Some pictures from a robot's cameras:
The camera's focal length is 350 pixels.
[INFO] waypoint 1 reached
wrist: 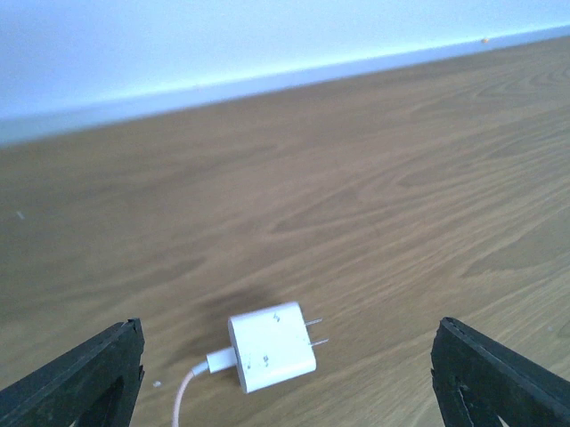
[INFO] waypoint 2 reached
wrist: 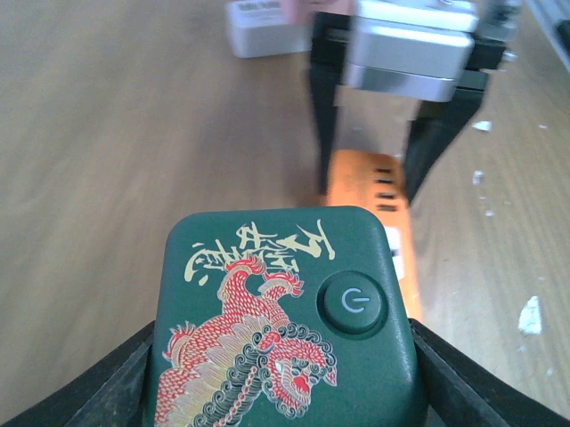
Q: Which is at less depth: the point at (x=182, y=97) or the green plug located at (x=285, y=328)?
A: The green plug located at (x=285, y=328).
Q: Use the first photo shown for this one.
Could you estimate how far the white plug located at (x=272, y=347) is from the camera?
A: 19.8cm.
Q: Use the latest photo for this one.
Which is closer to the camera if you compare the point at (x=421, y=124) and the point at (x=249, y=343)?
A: The point at (x=249, y=343).
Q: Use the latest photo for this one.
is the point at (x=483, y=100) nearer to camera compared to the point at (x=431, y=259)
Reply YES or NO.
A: YES.
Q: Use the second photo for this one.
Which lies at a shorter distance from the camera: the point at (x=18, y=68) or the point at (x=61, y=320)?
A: The point at (x=61, y=320).
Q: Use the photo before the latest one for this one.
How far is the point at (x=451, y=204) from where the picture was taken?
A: 31.0cm.
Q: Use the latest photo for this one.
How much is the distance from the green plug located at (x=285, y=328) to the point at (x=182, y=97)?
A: 27.7cm.
